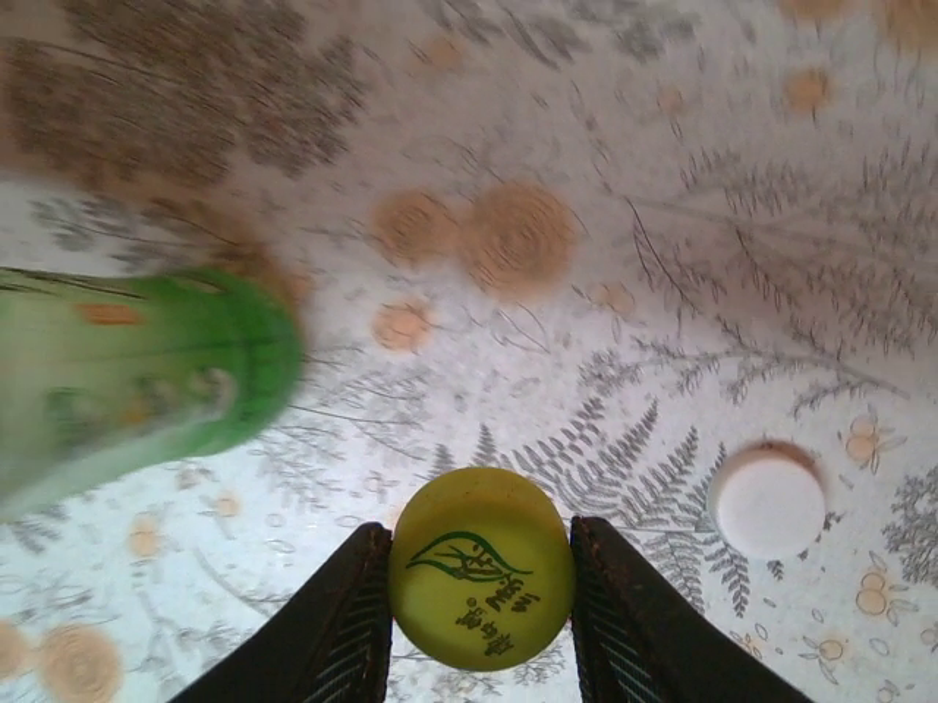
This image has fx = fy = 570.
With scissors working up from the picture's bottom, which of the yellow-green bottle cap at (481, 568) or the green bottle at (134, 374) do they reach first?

the yellow-green bottle cap

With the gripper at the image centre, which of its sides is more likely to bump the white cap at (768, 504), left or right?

right

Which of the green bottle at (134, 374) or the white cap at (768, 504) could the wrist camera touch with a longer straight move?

the white cap

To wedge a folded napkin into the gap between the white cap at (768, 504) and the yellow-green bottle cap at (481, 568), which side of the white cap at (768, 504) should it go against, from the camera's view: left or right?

left

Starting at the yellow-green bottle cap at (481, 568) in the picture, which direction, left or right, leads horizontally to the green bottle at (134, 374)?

left

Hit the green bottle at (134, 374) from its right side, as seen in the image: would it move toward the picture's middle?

no

